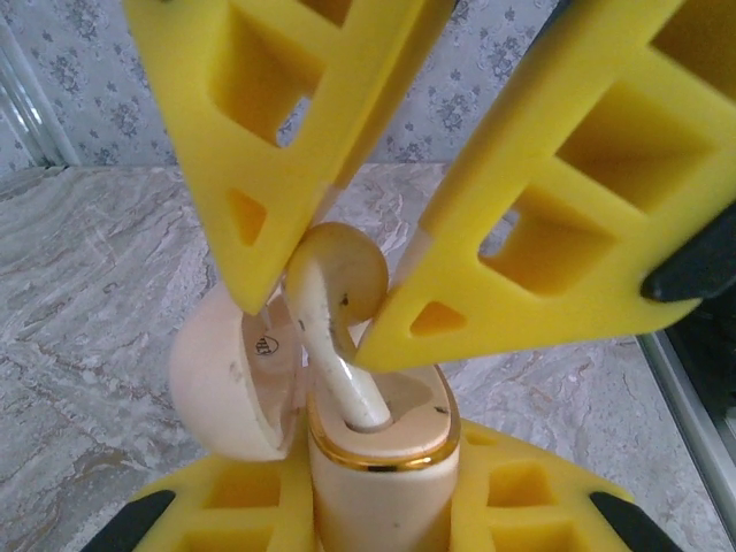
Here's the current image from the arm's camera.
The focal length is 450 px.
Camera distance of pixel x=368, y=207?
Approximately 487 millimeters
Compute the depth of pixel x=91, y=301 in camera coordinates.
Approximately 394 millimeters
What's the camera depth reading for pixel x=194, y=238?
Approximately 458 millimeters
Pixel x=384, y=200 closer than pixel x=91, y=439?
No
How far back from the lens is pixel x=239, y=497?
Approximately 66 millimeters
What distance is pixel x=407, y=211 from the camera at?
Approximately 475 millimeters
